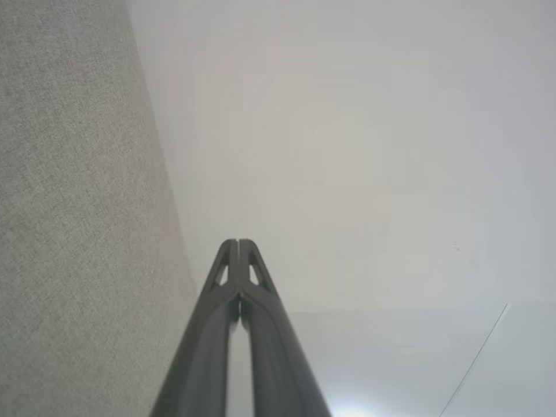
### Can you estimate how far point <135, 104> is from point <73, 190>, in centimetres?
15.7 cm

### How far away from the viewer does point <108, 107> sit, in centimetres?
23.5 cm

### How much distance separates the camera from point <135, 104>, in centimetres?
29.9 cm

